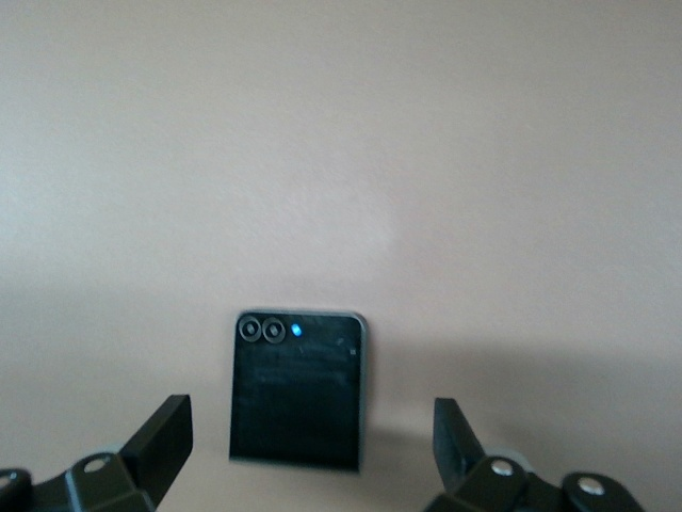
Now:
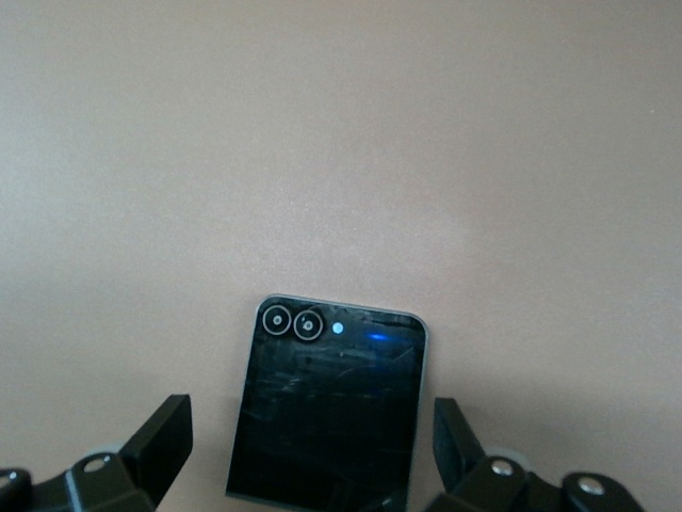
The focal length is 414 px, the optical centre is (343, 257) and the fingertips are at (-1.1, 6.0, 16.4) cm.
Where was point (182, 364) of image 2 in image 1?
[180, 361]
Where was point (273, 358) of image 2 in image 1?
[251, 358]
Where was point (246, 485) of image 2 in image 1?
[241, 450]
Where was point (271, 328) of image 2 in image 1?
[247, 336]
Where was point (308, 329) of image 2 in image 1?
[275, 334]
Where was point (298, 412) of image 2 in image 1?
[275, 396]
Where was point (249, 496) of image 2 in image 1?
[245, 457]
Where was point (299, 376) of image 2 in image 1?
[273, 370]
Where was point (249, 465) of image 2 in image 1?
[244, 438]
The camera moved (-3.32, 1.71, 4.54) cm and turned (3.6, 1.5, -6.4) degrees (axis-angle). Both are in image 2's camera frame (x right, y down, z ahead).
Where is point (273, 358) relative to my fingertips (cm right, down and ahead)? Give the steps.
Match in image 1: (251, 358)
Lens distortion: small
Corrected for the turn = (251, 358) rotated by (-3.6, -1.5, 6.4) degrees = (225, 375)
Disparity in x = 225 - 273 = -48 px
Pixels from centre = 225 - 343 = -118 px
Depth = (focal length × move right - pixels from centre × move ahead) / disparity = (414 × (-3.32) - (-118) × 4.54) / (-48) = (-1374.48 - (-535.72)) / (-48) = -838.76 / (-48) = 17.5 cm
Right of the camera = (x - centre x) × depth / focal length = (273 - 343) × 17.5 / 414 = -3.0 cm
Down from the camera = (y - centre y) × depth / focal length = (358 - 257) × 17.5 / 414 = 4.3 cm
From the fingertips = (right, down, depth) - fingertips = (-3.0, 4.3, 17.5) - (-1.1, 6.0, 16.4) = (-1.9, -1.7, 1.1) cm
Between the fingers? maybe
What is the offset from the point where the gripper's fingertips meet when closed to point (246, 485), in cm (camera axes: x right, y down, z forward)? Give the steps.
Match in image 1: (241, 450)
Lens distortion: small
Corrected for the turn = (241, 450) rotated by (-3.6, -1.5, 6.4) degrees = (203, 470)
Disparity in x = 203 - 246 = -43 px
Pixels from centre = 203 - 343 = -140 px
Depth = (focal length × move right - pixels from centre × move ahead) / disparity = (414 × (-3.32) - (-140) × 4.54) / (-43) = (-1374.48 - (-635.6)) / (-43) = -738.88 / (-43) = 17.2 cm
Right of the camera = (x - centre x) × depth / focal length = (246 - 343) × 17.2 / 414 = -4.0 cm
Down from the camera = (y - centre y) × depth / focal length = (485 - 257) × 17.2 / 414 = 9.5 cm
From the fingertips = (right, down, depth) - fingertips = (-4.0, 9.5, 17.2) - (-1.1, 6.0, 16.4) = (-2.9, 3.5, 0.8) cm
Between the fingers? no
